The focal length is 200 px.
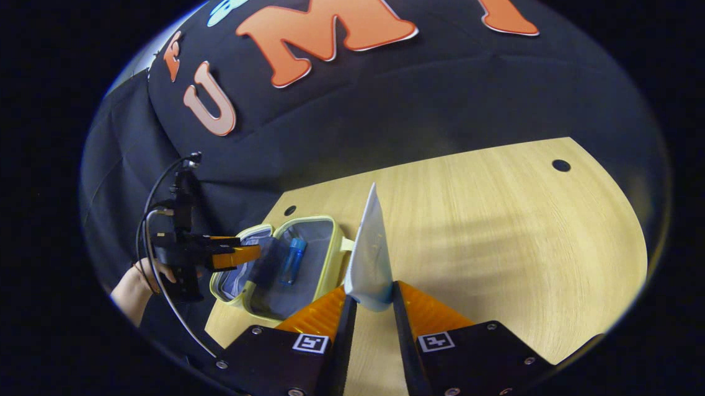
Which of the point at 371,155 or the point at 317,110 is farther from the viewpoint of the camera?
the point at 371,155

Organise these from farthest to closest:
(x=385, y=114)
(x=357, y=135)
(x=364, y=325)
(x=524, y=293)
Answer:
(x=357, y=135) → (x=385, y=114) → (x=364, y=325) → (x=524, y=293)

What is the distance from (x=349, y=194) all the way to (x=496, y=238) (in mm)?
439

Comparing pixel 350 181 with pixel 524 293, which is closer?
pixel 524 293

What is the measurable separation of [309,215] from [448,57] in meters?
0.631

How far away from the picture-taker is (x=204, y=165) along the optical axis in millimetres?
701

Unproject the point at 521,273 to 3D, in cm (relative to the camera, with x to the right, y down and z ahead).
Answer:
(27.5, 14.4, 21.6)

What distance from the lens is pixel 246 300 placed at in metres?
0.333

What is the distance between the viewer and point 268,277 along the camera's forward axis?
41.2cm

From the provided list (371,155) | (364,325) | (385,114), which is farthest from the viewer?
(371,155)

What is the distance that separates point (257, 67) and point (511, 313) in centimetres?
77.8

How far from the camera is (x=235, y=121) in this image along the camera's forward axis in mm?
511

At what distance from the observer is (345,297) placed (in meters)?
0.114

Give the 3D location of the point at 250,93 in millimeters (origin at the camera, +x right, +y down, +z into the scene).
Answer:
(-291, -325, 431)

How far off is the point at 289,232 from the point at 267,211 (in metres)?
0.450

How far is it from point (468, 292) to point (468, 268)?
5.3 cm

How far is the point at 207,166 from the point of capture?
706mm

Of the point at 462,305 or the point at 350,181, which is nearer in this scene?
the point at 462,305

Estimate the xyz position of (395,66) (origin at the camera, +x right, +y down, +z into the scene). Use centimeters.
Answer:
(8.5, -32.0, 33.2)

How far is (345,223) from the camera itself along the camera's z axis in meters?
0.528

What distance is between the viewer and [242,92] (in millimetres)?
423

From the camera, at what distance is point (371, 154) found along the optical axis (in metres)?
0.576

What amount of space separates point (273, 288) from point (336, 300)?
382mm
